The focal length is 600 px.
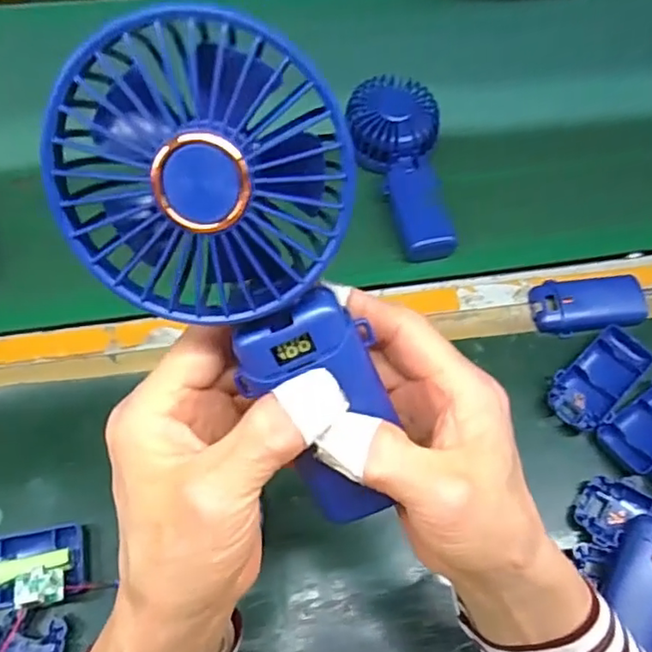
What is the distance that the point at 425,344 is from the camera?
0.710 ft

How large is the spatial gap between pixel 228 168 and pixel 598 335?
1.303 ft

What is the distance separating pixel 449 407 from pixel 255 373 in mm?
70

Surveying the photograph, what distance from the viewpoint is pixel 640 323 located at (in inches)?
19.51

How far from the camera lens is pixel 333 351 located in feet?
0.664

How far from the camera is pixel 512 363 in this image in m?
0.476

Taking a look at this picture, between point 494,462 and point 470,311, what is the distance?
0.296 m

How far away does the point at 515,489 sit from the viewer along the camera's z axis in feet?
0.687

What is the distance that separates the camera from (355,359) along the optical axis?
0.681 feet

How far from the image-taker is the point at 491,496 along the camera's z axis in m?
0.202

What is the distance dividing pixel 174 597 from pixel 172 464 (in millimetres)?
43

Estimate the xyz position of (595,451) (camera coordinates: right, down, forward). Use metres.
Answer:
(0.206, 0.098, 0.444)

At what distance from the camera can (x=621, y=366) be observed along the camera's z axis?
46.7cm

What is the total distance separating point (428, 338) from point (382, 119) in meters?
0.383

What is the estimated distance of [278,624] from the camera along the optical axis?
0.382 m

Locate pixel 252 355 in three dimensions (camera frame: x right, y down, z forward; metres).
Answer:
(-0.024, 0.011, 0.205)

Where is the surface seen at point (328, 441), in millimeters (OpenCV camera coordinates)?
(1, 41, 204)
